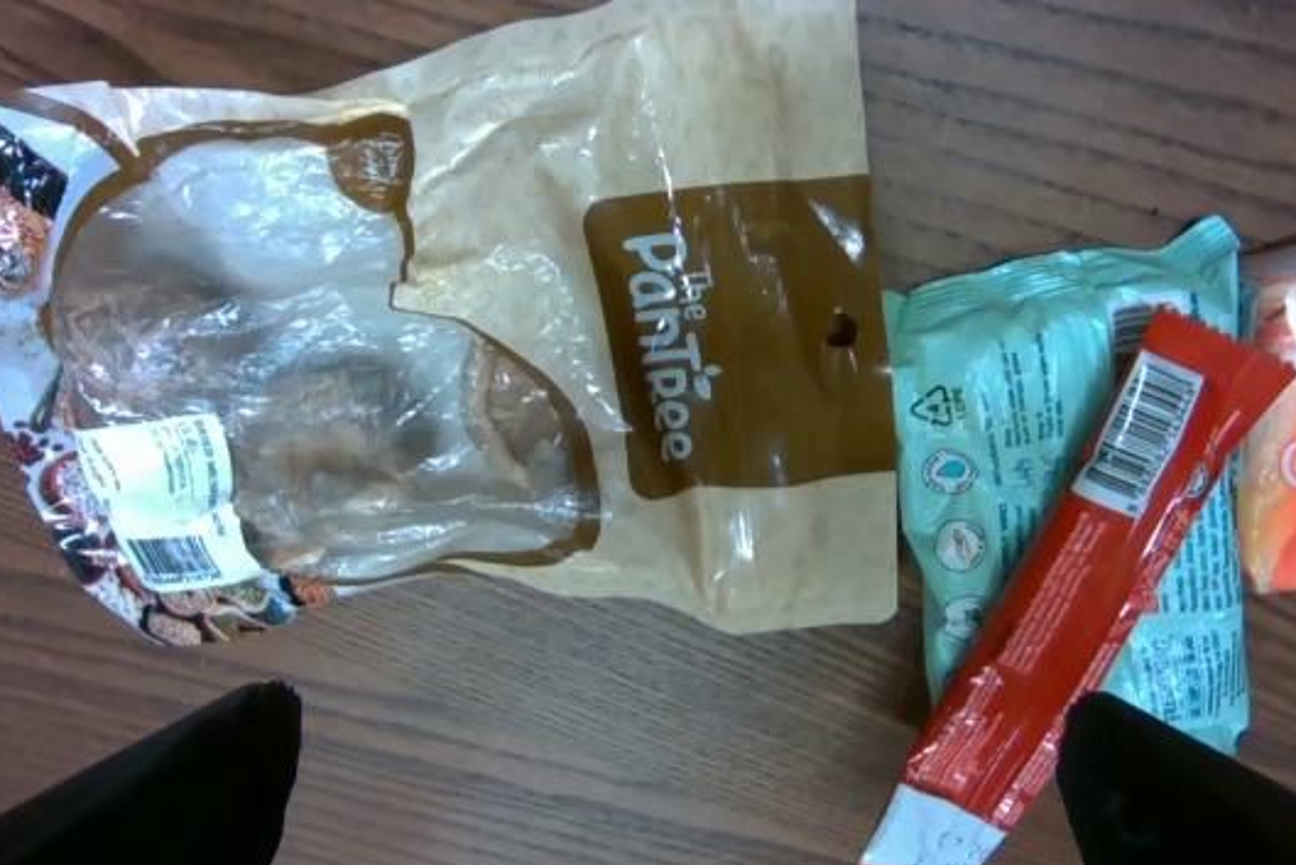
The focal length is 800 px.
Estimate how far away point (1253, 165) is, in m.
0.174
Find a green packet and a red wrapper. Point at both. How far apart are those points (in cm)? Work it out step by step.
Green packet: at (1015, 334), depth ≈ 17.5 cm
Red wrapper: at (1199, 388), depth ≈ 16.3 cm
Offset across the image ≈ 3.5 cm
Depth offset = 17.5 - 16.3 = 1.2 cm
Total distance = √(offset across the image² + depth offset²) = √(3.5² + 1.2²) = 3.7 cm
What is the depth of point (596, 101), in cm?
17.2
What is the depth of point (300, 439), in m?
0.199
